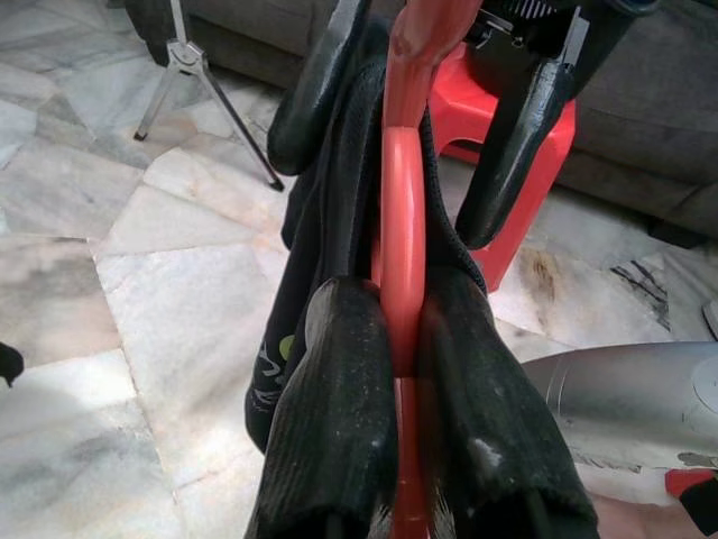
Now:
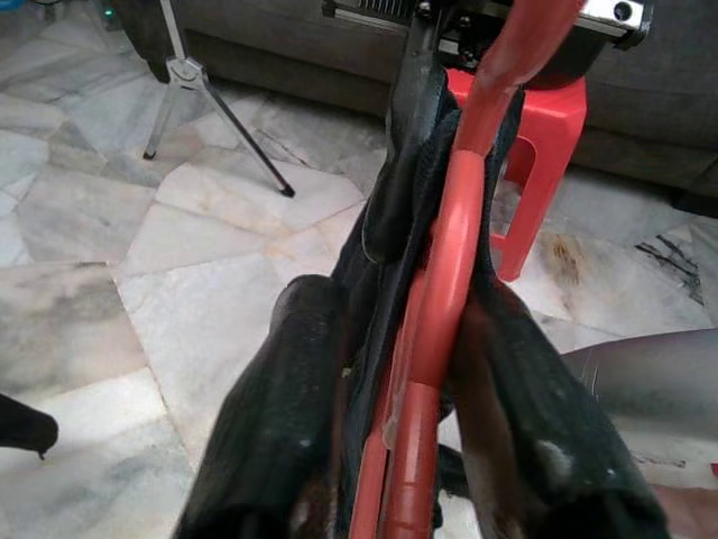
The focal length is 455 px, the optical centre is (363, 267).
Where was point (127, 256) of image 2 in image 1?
[109, 235]
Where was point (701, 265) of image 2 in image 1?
[671, 292]
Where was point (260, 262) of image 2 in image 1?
[244, 252]
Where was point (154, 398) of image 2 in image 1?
[124, 380]
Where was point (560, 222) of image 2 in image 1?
[541, 240]
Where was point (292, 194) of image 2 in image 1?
[281, 189]
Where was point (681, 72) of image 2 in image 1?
[666, 106]
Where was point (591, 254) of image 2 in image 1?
[569, 273]
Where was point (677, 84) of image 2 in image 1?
[661, 117]
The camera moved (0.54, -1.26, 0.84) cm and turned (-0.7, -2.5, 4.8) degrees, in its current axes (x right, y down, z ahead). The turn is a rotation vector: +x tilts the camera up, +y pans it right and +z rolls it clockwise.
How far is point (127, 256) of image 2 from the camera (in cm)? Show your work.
Match in image 1: (109, 235)
Lens distortion: small
Corrected for the turn = (109, 235) rotated by (0.7, 2.5, -4.8) degrees = (132, 250)
Parallax in y = 250 - 256 = -6 px, too small to triangulate
Depth ≈ 104.1 cm
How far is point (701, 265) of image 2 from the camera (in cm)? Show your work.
Match in image 1: (671, 292)
Lens distortion: small
Corrected for the turn = (671, 292) rotated by (0.7, 2.5, -4.8) degrees = (702, 260)
Parallax in y = 260 - 265 = -5 px, too small to triangulate
Depth ≈ 118.3 cm
